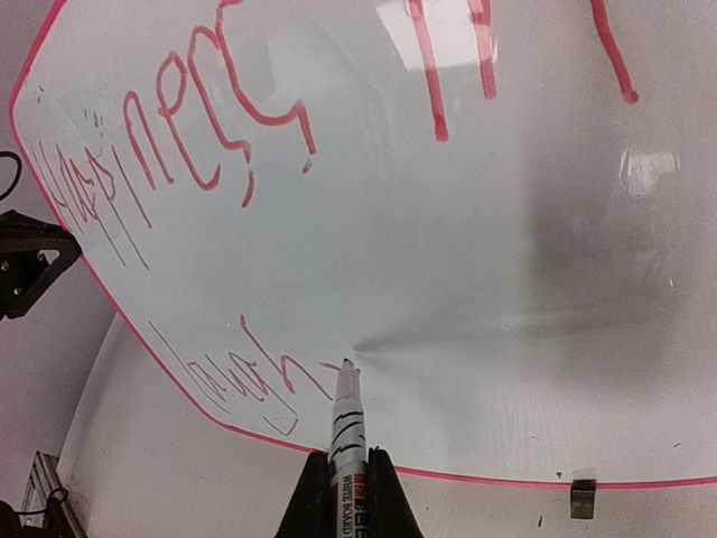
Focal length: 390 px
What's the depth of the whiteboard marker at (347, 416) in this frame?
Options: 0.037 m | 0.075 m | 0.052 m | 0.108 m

0.108 m

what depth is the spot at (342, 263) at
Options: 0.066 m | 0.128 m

0.128 m

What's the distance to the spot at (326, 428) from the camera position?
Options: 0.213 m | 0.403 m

0.213 m

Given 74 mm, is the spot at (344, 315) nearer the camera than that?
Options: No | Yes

No

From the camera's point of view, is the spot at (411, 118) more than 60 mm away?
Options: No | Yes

Yes

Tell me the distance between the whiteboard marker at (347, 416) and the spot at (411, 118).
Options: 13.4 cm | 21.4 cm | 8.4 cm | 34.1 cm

8.4 cm

